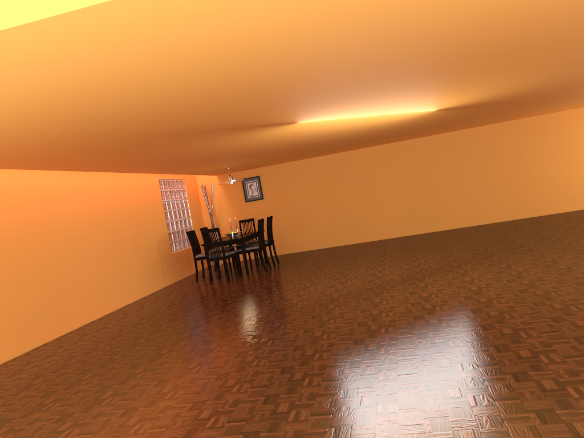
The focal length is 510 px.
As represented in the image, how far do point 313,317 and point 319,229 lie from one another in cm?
528

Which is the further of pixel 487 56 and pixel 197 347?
pixel 197 347

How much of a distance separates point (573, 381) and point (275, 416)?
1387 mm

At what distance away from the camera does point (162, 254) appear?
8011 mm

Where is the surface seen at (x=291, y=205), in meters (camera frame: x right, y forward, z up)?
(-0.01, 9.61, 0.25)

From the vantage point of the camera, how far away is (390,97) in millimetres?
4176

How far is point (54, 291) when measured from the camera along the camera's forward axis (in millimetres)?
5431

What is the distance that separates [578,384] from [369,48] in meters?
1.85

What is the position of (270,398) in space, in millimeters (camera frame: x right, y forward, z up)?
(-117, 2703, -962)

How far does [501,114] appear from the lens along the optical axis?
7.36 meters

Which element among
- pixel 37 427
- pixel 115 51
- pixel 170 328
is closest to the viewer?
pixel 115 51

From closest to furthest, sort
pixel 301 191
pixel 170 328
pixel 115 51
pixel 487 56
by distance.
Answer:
pixel 115 51, pixel 487 56, pixel 170 328, pixel 301 191

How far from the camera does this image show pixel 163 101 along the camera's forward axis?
292cm

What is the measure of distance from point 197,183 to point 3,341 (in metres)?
5.65

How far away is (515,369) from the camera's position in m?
2.54

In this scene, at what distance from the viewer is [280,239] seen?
31.8 feet

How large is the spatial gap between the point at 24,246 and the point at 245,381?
327 centimetres

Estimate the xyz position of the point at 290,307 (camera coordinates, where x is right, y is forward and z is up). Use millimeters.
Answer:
(-14, 4871, -854)

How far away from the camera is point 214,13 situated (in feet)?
5.76

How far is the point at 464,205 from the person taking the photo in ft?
29.6

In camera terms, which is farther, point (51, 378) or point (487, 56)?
point (51, 378)

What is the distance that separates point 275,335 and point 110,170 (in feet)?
10.4

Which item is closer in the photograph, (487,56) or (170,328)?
(487,56)
